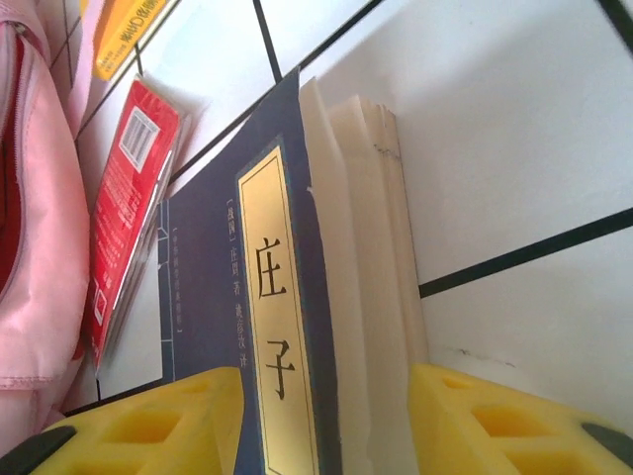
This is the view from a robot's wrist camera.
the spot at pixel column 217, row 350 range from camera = 5.5 in
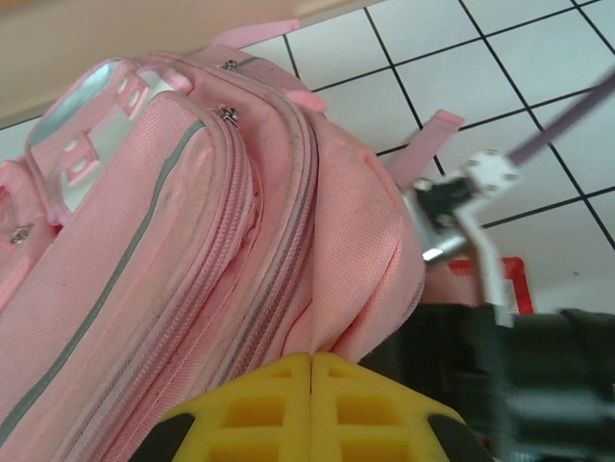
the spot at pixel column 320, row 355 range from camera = 3.5 in
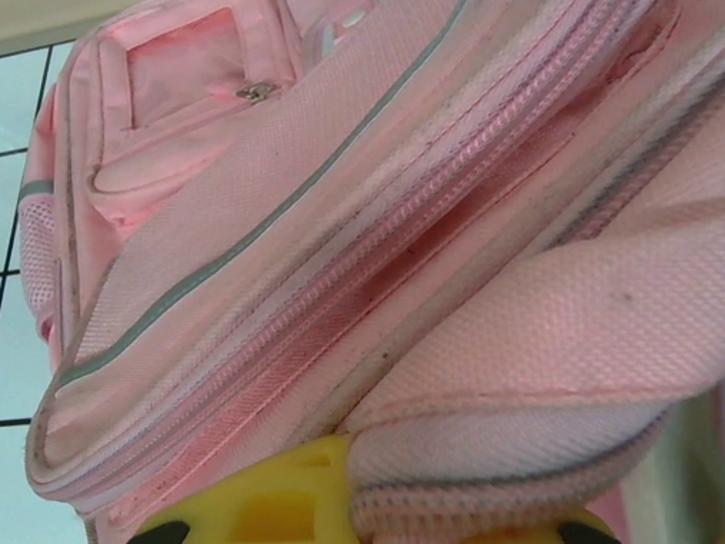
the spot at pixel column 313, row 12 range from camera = 12.5 in
